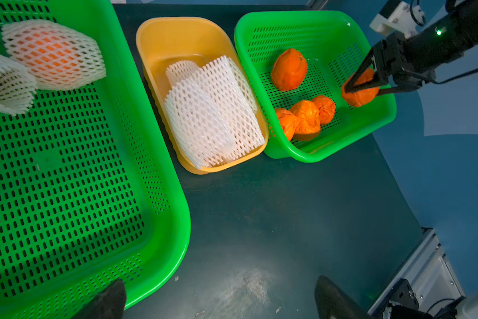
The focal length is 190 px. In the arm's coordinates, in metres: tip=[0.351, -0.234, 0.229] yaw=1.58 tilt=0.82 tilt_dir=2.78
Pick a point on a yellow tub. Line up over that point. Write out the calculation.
Yellow tub: at (171, 39)
Going straight down, the gripper lands at: (179, 249)
Gap right in the picture ≈ -0.024 m
Gap up in the picture ≈ 0.311 m
Picture right, in the arm's axes = (cos(yaw), sin(yaw)) = (cos(1.58), sin(1.58)) = (-0.009, 1.000)
Picture up, in the arm's axes = (-sin(yaw), cos(yaw)) = (-1.000, -0.009)
Move = gap right × picture right + gap up × picture up = -0.024 × (-0.009, 1.000) + 0.311 × (-1.000, -0.009) = (-0.311, -0.027) m
New position = tip + move = (0.351, -0.234) + (-0.311, -0.027) = (0.040, -0.261) m
Length of the move = √((-0.311)² + (-0.027)²) = 0.312 m
Lined up before moving (within 0.02 m)? 0.312 ≥ 0.02, so no
